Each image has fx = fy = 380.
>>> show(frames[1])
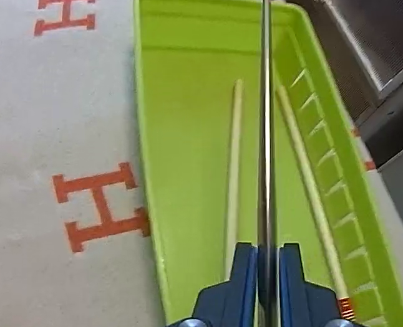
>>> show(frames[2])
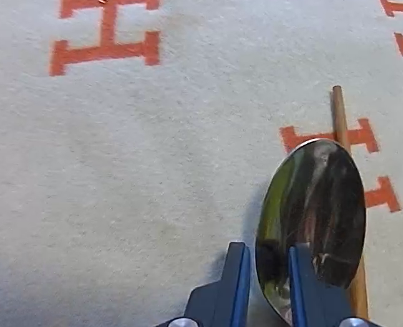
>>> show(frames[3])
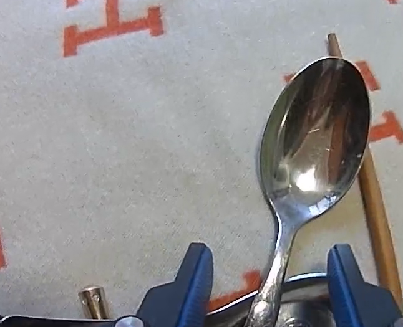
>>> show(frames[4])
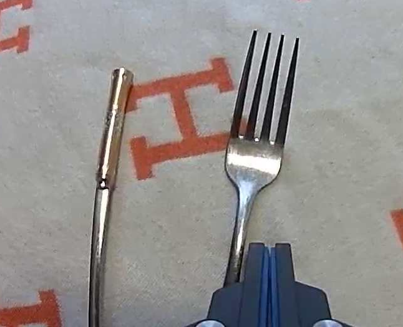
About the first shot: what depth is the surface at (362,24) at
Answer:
The image puts the surface at (362,24) at a depth of 64.5 centimetres.
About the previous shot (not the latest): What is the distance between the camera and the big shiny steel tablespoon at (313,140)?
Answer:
In camera coordinates, the big shiny steel tablespoon at (313,140) has a depth of 13.7 centimetres.
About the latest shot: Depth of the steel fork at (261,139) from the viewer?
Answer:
The camera sees the steel fork at (261,139) at a depth of 14.3 centimetres.
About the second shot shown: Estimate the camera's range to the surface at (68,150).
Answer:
In camera coordinates, the surface at (68,150) has a depth of 13.6 centimetres.
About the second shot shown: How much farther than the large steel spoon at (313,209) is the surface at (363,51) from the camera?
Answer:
The offset in depth of the surface at (363,51) relative to the large steel spoon at (313,209) is 5.4 centimetres.
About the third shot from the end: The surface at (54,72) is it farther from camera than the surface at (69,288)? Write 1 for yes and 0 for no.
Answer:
1
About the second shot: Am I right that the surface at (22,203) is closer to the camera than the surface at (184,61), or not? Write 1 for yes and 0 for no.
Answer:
1
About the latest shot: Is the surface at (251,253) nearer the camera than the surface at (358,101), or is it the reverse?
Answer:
Between the surface at (358,101) and the surface at (251,253), the nearer to the camera turns out to be the surface at (251,253).
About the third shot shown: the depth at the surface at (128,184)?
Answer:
Seen from the camera, the surface at (128,184) lies at a depth of 14.0 centimetres.
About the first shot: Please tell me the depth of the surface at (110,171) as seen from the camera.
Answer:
The distance between the camera and the surface at (110,171) comes out to 21.4 centimetres.
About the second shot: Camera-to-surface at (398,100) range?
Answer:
The surface at (398,100) lies at roughly 17.1 centimetres from the camera.
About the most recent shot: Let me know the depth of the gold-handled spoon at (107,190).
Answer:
Along the camera's viewing axis, the gold-handled spoon at (107,190) is 13.9 centimetres out.
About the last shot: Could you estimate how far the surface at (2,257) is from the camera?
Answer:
The surface at (2,257) sits 13.3 centimetres from the camera.
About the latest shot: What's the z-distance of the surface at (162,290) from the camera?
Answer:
Seen from the camera, the surface at (162,290) lies at a depth of 12.8 centimetres.
